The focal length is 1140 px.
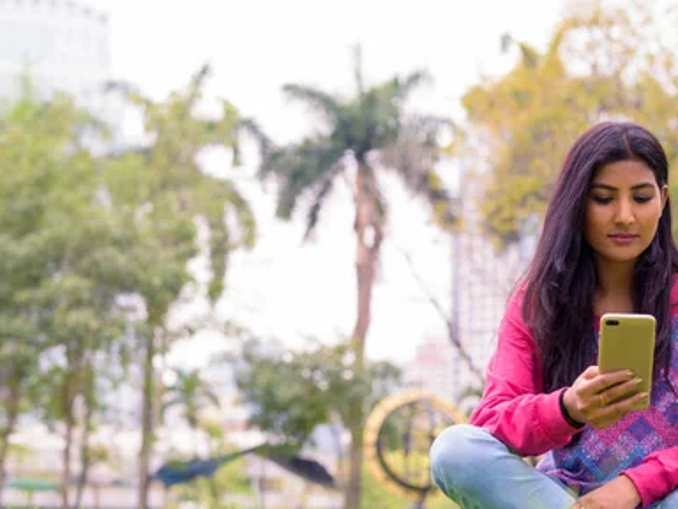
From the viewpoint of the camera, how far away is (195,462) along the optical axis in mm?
24875

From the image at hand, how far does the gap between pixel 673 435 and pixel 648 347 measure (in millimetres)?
604

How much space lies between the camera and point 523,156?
16.9 m

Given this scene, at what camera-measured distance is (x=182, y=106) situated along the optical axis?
24.8 metres

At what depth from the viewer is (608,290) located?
3.53 metres

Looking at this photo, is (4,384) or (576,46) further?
(4,384)

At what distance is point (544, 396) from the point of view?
3.01m

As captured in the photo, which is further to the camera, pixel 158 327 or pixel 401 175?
pixel 401 175

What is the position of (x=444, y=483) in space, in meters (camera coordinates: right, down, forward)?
(0.29, 0.64, 3.14)

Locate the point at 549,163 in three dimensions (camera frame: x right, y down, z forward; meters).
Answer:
(3.10, -1.34, 16.69)

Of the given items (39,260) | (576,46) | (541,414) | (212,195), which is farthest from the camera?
(212,195)

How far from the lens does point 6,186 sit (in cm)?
2076

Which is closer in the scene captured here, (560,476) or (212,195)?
(560,476)

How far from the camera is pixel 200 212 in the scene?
24027mm

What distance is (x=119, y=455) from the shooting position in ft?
91.3

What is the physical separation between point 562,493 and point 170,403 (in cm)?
2182

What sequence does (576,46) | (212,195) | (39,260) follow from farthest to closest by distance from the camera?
(212,195)
(39,260)
(576,46)

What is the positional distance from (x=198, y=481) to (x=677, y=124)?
56.2ft

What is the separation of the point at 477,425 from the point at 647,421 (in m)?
0.52

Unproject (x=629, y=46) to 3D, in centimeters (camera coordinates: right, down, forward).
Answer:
(425, -304, 1658)

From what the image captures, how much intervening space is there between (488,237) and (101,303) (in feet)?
22.5

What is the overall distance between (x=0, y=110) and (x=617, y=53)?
59.3 ft

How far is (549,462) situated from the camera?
3458 millimetres
